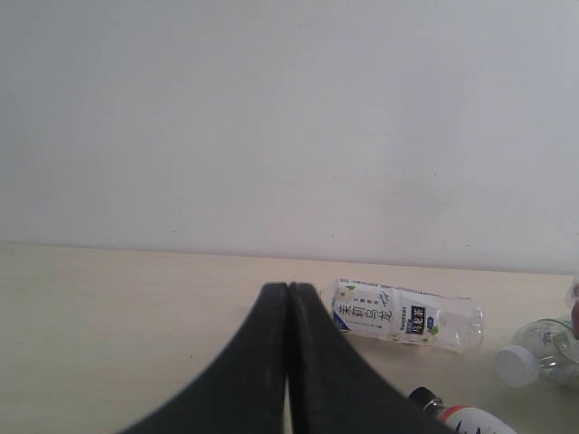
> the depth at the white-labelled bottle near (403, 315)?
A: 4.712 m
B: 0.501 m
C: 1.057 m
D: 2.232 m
B
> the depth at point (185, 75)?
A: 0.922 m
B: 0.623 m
B
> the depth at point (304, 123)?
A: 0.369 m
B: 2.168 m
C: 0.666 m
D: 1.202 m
C
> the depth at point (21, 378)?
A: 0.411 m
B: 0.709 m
A
